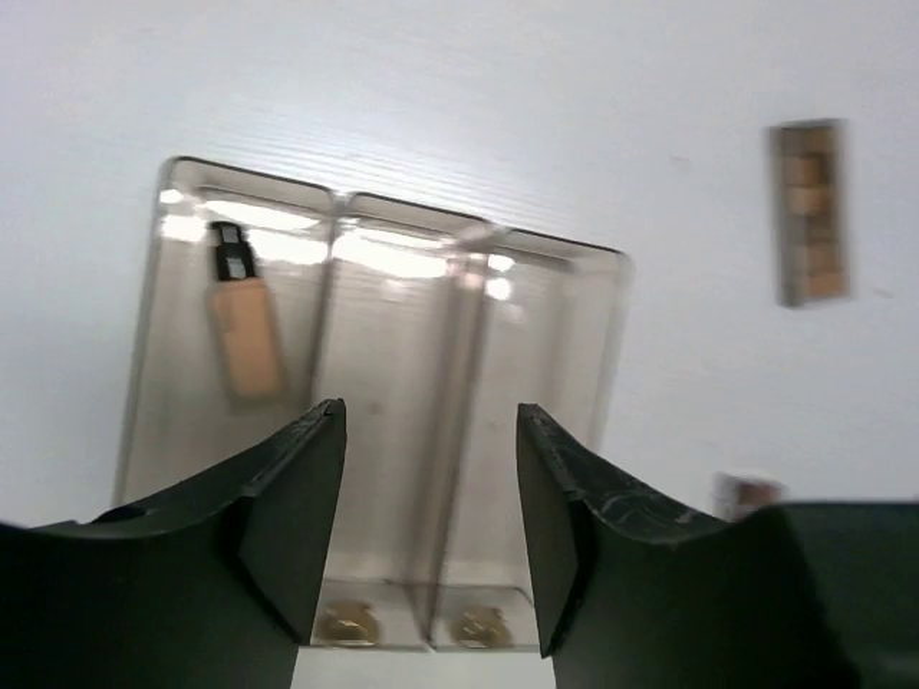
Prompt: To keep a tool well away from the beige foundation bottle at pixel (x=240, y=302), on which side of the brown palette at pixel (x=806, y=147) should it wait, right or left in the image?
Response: Right

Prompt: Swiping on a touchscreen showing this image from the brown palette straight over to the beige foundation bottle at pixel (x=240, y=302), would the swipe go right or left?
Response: Left

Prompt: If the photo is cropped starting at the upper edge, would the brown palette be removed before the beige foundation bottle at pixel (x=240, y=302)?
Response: Yes

